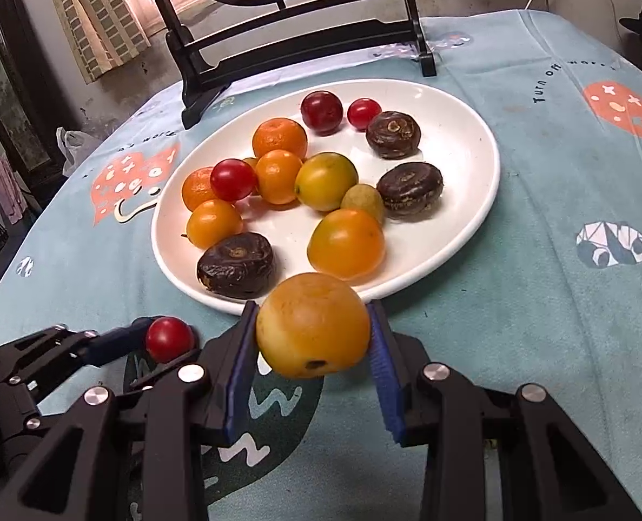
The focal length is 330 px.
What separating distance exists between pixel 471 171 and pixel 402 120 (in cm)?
7.0

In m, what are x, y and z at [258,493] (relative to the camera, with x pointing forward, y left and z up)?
(0.128, 0.029, -0.112)

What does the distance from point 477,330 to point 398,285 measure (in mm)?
50

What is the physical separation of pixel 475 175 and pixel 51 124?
1691mm

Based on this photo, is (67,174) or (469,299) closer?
(469,299)

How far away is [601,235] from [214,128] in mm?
405

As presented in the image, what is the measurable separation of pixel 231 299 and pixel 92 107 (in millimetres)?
1591

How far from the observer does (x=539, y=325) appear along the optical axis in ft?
0.442

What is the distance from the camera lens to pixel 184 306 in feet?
0.694

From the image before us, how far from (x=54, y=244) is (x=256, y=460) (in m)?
0.383

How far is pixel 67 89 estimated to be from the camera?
3.566 feet

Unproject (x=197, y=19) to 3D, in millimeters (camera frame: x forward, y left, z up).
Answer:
(857, 427, 814)

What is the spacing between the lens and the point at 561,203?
161mm

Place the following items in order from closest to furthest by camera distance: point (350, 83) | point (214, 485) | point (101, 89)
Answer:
point (214, 485) < point (350, 83) < point (101, 89)

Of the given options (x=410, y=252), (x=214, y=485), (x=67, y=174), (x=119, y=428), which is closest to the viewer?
(x=119, y=428)

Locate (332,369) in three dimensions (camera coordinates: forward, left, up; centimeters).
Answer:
(10.5, -0.4, -3.6)

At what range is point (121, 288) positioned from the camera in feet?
0.795

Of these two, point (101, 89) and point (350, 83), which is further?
point (101, 89)

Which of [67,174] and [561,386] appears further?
[67,174]

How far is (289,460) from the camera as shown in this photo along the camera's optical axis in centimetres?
13.7

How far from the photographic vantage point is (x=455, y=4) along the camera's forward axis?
0.713 metres

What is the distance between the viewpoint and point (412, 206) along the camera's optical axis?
182 millimetres

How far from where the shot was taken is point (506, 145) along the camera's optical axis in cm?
20.8
